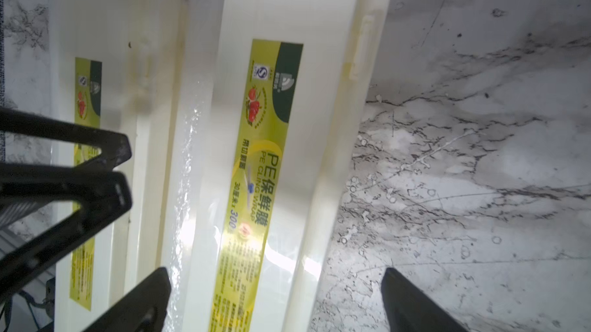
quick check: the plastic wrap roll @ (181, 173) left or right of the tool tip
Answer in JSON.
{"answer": "left"}
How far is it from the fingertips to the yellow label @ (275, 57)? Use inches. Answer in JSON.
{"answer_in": 4.2}
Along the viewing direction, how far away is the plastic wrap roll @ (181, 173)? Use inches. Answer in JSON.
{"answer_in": 7.3}
